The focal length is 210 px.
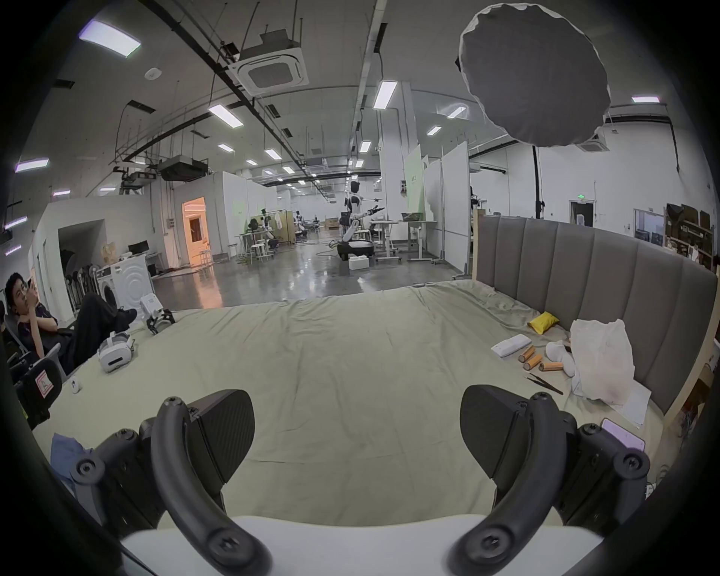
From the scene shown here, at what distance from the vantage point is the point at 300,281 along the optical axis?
3166 mm

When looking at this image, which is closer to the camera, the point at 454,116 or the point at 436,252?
the point at 436,252

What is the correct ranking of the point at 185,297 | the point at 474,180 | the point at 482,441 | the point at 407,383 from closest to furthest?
the point at 482,441, the point at 407,383, the point at 185,297, the point at 474,180

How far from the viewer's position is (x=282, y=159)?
6.267 metres

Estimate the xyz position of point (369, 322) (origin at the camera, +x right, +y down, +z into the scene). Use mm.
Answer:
(32, 119, 742)

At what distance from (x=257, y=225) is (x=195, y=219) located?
2657mm

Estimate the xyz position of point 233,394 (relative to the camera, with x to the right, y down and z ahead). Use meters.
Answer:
(-0.056, 0.046, 0.075)

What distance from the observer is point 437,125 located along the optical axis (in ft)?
17.888

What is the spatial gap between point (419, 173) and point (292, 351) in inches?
149.69

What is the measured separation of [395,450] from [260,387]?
344mm

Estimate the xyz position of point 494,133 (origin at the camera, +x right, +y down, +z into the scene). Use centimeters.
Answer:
(460.9, -534.2, 507.5)

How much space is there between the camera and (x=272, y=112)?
478.1 cm

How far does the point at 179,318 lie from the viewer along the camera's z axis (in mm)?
838

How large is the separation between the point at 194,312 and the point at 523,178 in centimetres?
834.2

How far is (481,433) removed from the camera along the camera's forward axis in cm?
7.0

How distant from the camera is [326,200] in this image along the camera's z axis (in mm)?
6462

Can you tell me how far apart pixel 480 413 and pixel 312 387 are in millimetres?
443

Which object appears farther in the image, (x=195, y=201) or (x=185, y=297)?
(x=195, y=201)

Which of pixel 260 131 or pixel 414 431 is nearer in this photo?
pixel 414 431

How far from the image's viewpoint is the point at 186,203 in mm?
5255

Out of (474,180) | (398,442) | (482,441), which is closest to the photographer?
(482,441)

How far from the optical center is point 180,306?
256.6 cm

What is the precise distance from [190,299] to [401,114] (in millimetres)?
6720
